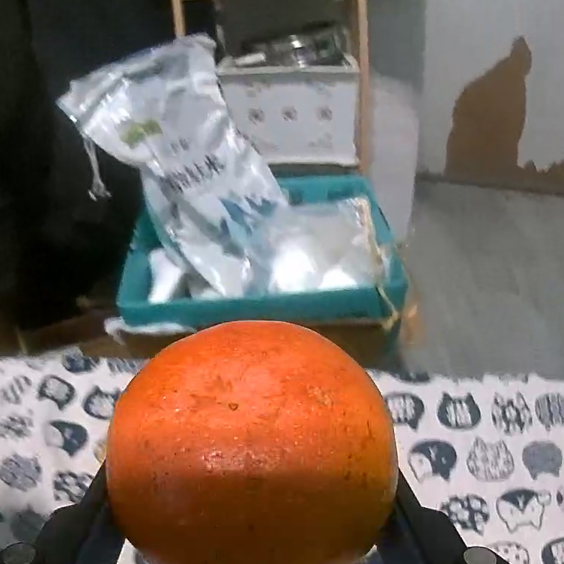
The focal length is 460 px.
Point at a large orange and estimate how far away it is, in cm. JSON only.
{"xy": [250, 446], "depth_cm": 8.2}
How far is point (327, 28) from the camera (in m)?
0.671
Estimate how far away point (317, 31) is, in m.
0.680
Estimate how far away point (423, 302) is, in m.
1.046
